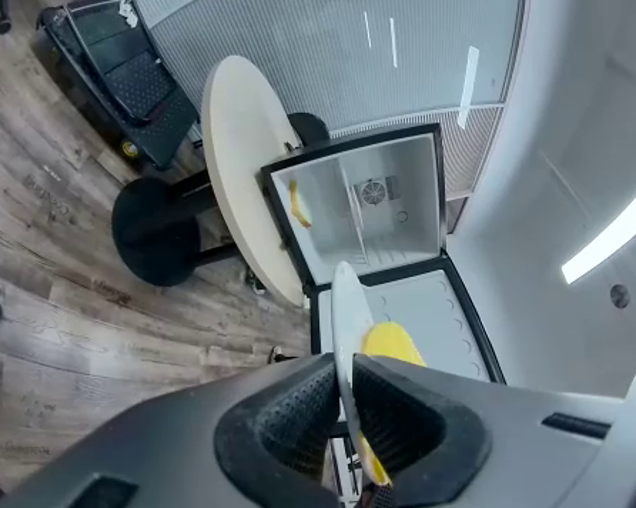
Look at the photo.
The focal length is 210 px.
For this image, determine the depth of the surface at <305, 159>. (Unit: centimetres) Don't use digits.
Forty-nine centimetres
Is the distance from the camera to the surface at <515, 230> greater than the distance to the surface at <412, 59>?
Yes
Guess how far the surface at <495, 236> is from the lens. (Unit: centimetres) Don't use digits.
Two hundred eighty-five centimetres
